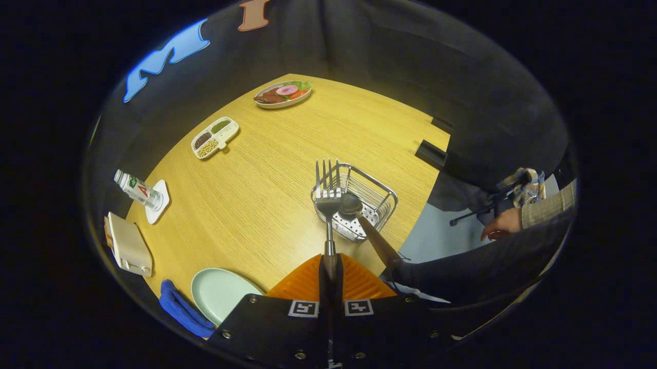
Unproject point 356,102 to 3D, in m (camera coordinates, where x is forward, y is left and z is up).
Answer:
(0.441, -0.073, 0.310)

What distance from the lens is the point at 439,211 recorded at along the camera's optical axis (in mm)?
1078

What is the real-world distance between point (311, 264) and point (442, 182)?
1.332 m

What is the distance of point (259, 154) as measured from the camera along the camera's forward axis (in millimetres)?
358

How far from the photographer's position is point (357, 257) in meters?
0.238

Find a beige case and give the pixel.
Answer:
(129, 246)

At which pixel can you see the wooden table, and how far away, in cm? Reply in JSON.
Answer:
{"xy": [267, 189], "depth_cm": 30.7}

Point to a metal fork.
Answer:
(327,192)

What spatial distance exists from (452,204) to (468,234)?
0.315 m

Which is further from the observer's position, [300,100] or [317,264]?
[300,100]

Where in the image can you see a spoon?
[359,214]

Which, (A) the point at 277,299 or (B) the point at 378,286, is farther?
(B) the point at 378,286

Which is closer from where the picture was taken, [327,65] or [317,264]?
[317,264]

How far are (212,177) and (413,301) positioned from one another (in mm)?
442

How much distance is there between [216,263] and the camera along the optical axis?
0.234m

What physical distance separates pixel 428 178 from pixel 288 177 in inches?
10.91

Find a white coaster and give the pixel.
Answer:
[162,189]

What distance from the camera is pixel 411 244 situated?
3.222 ft

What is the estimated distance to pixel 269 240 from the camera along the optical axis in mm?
257

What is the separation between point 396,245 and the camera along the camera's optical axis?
243mm

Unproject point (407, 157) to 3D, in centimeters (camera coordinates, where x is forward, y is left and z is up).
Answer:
(32.4, -15.9, 8.2)

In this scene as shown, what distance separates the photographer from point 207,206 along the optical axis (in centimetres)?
29.4

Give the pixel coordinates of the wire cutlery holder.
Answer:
(380,198)
